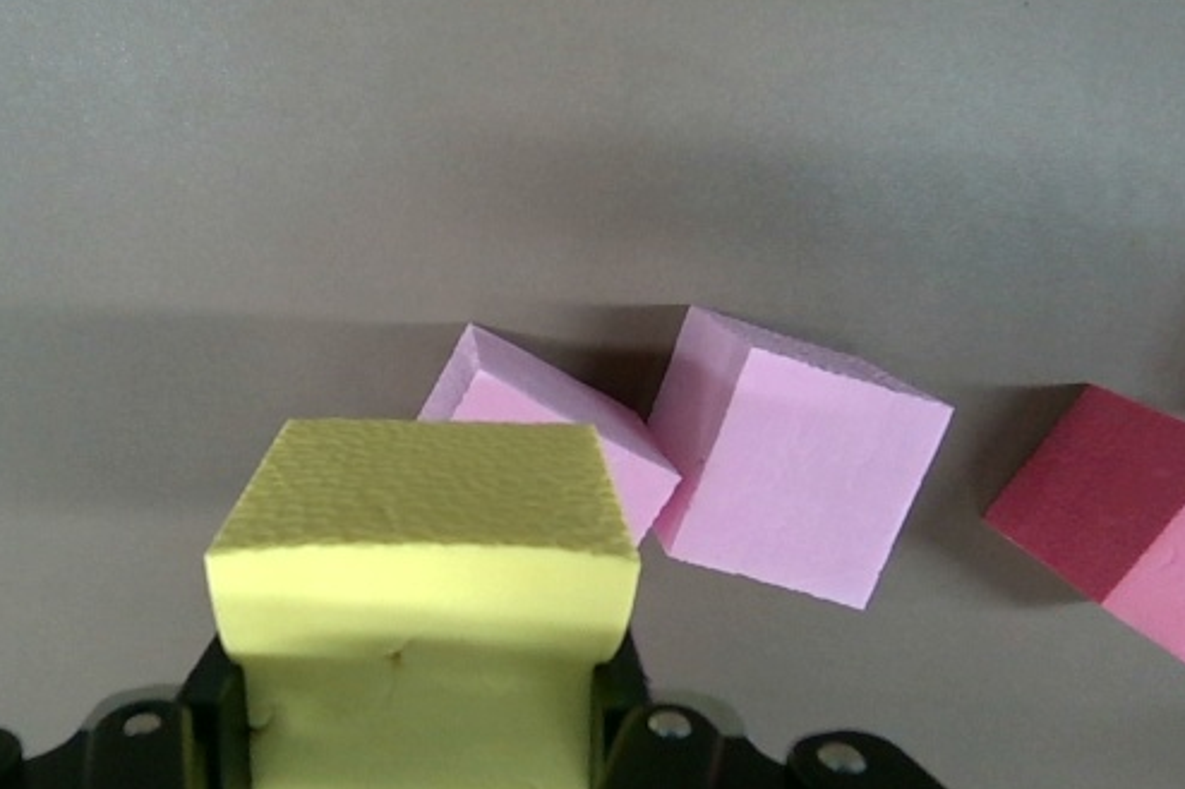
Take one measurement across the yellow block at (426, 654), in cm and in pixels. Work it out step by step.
Real span ≈ 5.4 cm
Edges: (233, 654), (608, 654)
Span in the image = 608 - 233 = 375 px
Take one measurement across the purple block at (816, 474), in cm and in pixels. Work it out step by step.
Real span ≈ 7.7 cm
Edges: (652, 421), (907, 504)
Span in the image = √((907 - 652)² + (504 - 421)²) = 268 px
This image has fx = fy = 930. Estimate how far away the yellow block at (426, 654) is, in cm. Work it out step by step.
Depth = focal length · real span / span in the image = 930 · 5.4 / 375 = 13.4 cm
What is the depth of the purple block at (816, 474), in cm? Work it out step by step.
Depth = focal length · real span / span in the image = 930 · 7.7 / 268 = 26.7 cm
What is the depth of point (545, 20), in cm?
28.0
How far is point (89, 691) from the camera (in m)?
0.320
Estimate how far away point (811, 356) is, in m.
0.266
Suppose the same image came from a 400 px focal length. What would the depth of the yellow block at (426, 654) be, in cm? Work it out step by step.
Depth = focal length · real span / span in the image = 400 · 5.4 / 375 = 5.8 cm
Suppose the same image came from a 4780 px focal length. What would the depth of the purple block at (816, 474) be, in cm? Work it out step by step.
Depth = focal length · real span / span in the image = 4780 · 7.7 / 268 = 137.3 cm
